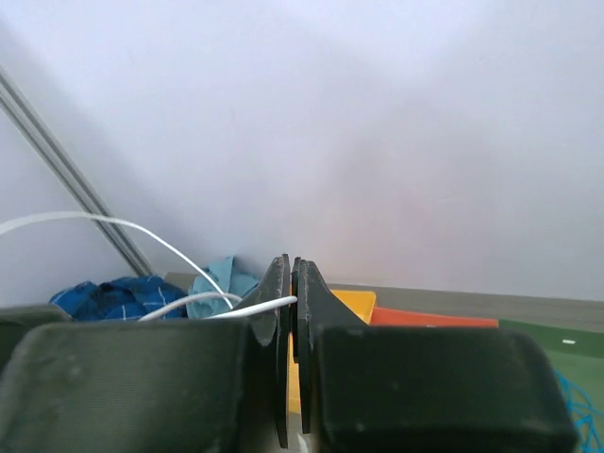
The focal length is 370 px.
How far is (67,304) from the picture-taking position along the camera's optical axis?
0.61m

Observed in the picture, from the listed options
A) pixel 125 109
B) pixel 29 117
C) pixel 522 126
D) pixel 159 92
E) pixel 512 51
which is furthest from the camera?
pixel 29 117

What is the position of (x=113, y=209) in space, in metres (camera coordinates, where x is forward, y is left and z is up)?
(0.771, 0.398, 0.036)

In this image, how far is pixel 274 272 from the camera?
0.413 feet

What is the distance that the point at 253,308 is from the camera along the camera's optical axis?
0.09 m

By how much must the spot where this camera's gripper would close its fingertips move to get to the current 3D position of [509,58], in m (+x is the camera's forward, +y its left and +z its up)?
(0.236, -0.220, 0.194)

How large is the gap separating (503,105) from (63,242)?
77.2 centimetres

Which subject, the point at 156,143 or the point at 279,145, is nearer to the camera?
the point at 279,145

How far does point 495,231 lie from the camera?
54.4cm

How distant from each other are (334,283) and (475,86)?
445 mm

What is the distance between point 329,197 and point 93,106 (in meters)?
0.41

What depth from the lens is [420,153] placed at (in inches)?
19.28

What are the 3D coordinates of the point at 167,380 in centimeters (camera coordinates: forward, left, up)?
(3.1, 1.2, -1.3)

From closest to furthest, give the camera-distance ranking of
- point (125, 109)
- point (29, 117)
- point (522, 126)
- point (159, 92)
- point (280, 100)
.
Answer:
point (522, 126), point (280, 100), point (159, 92), point (125, 109), point (29, 117)

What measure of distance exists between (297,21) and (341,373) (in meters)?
0.46

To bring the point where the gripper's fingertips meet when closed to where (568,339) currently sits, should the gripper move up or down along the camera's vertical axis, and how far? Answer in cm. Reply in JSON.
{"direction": "down", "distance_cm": 14.0}

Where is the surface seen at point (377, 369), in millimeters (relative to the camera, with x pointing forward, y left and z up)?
(32, -6, -12)

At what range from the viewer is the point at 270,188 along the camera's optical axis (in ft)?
1.99

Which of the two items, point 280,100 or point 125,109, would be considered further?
point 125,109

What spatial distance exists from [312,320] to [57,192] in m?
0.78

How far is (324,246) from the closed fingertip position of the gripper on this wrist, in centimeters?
52.4

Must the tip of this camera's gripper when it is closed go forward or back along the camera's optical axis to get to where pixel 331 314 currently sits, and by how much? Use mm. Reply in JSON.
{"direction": "back", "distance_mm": 60}

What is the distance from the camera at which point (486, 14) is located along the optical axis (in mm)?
365

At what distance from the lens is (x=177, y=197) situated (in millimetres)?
689

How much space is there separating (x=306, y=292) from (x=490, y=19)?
1.288ft

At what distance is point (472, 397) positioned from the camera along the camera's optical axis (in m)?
0.03

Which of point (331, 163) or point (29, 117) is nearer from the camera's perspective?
point (331, 163)
